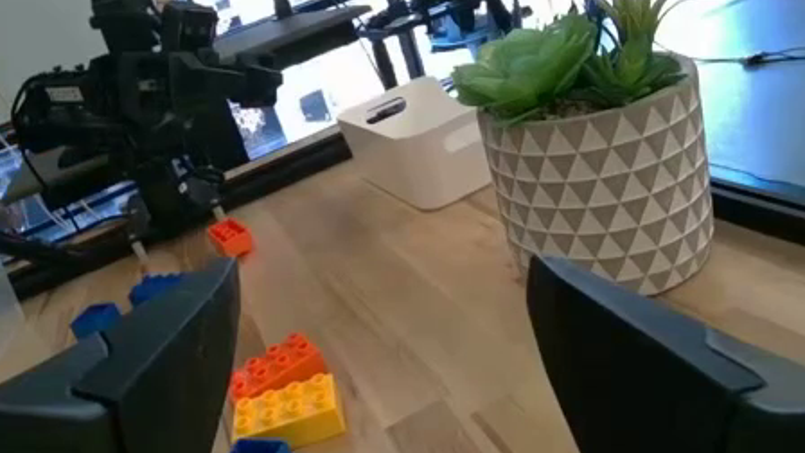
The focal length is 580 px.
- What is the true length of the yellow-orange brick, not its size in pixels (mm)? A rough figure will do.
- 64mm
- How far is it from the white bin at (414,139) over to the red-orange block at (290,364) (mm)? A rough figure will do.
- 240mm
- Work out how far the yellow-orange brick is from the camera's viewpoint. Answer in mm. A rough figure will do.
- 337mm
